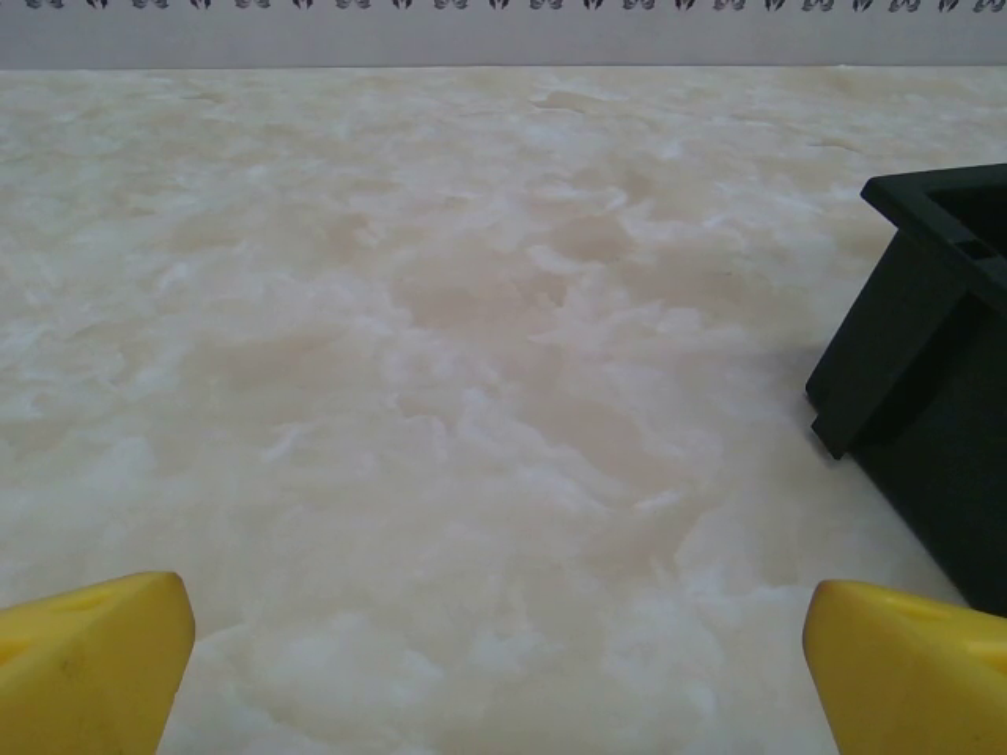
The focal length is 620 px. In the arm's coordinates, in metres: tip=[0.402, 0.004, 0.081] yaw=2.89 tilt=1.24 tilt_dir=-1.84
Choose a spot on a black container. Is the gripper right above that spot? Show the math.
Black container: pixel (907, 386)
Where the gripper would land: (481, 739)
Gap right in the picture ≈ 0.113 m
Gap up in the picture ≈ 0.076 m
Picture right, in the arm's axes = (cos(yaw), sin(yaw)) = (cos(2.89), sin(2.89)) = (-0.969, 0.249)
Picture up, in the arm's axes = (-sin(yaw), cos(yaw)) = (-0.249, -0.969)
Move = gap right × picture right + gap up × picture up = 0.113 × (-0.969, 0.249) + 0.076 × (-0.249, -0.969) = (-0.128, -0.046) m
Target = tip + move = (0.402, 0.004) + (-0.128, -0.046) = (0.274, -0.042) m
Length of the move = √((-0.128)² + (-0.046)²) = 0.136 m
Lined up (within 0.02 m)? 0.136 ≥ 0.02, so no
